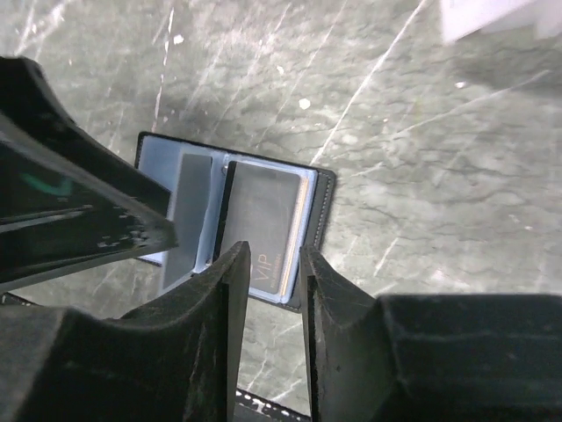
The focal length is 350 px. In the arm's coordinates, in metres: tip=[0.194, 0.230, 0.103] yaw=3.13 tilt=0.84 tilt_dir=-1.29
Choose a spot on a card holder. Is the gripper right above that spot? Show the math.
Card holder: pixel (231, 195)
Where the gripper would land: (325, 221)
Error right in the image: about -0.065 m
Error up in the image: about 0.017 m
Image right, in the arm's axes = (cos(yaw), sin(yaw)) = (cos(3.13), sin(3.13)) = (-1.000, 0.012)
Image up, in the arm's axes = (-sin(yaw), cos(yaw)) = (-0.012, -1.000)
Move = error right * image right + error up * image up = -0.065 * (-1.000, 0.012) + 0.017 * (-0.012, -1.000) = (0.065, -0.018) m
New position = tip + move = (0.194, 0.230) + (0.065, -0.018) = (0.259, 0.212) m
Length of the move = sqrt(0.065^2 + (-0.018)^2) = 0.067 m
Lined up (within 0.02 m)? 0.067 >= 0.02, so no
